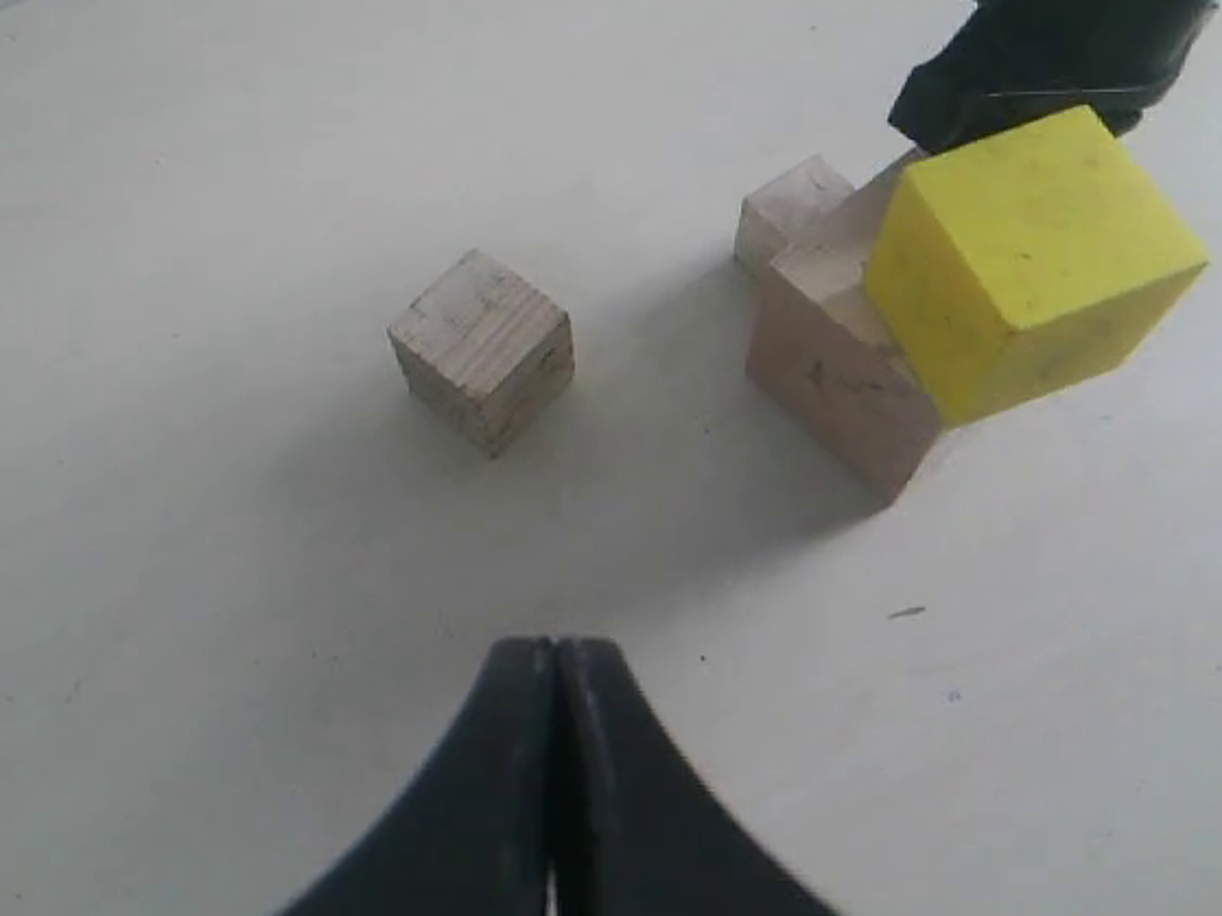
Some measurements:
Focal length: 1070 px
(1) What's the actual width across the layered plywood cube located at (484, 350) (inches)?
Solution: 2.6 in
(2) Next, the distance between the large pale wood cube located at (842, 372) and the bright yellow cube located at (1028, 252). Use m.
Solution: 0.099 m
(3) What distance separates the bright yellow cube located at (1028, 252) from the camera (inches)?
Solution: 11.3 in
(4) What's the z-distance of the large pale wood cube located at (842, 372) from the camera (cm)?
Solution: 37.9 cm
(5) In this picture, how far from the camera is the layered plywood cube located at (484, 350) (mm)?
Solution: 396 mm
